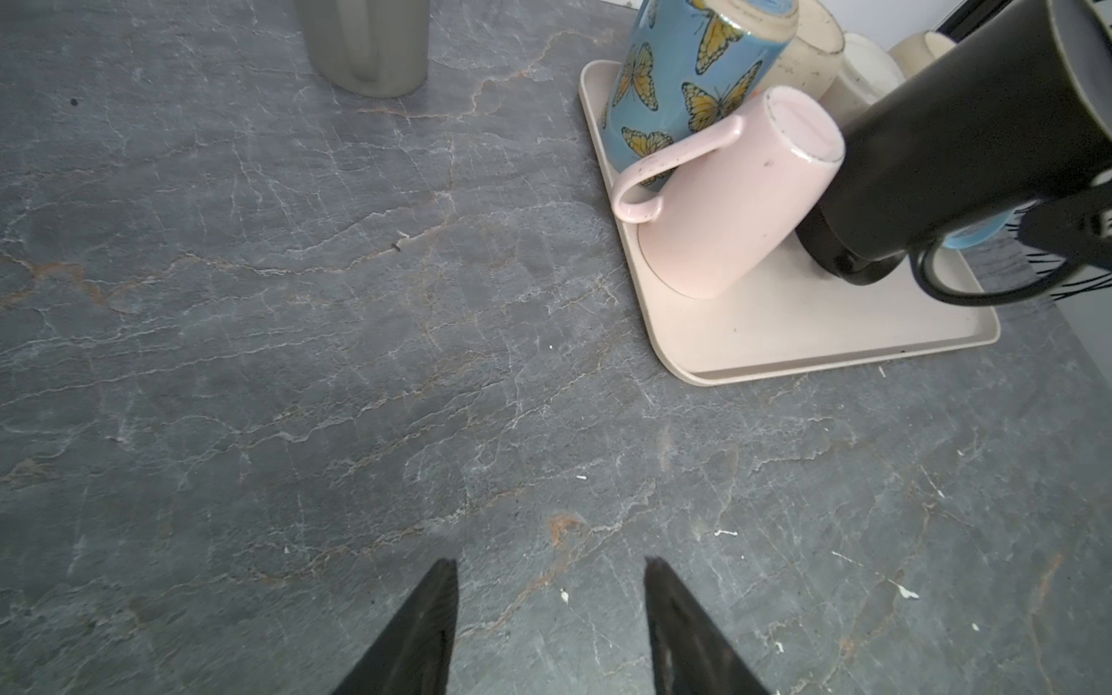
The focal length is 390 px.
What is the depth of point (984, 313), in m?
0.372
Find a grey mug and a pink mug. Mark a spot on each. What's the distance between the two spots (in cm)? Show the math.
Grey mug: at (365, 37), depth ≈ 21.5 cm
Pink mug: at (762, 165), depth ≈ 20.2 cm
Difference across the image ≈ 22.4 cm
Depth difference = 21.5 - 20.2 = 1.3 cm
Straight-line distance = sqrt(difference across the image^2 + depth difference^2) = sqrt(22.4^2 + 1.3^2) = 22.4 cm
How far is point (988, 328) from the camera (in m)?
0.365
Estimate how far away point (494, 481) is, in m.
0.197
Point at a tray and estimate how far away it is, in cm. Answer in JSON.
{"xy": [793, 322], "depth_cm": 29.9}
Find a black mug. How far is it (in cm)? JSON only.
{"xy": [990, 134], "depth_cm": 17.8}
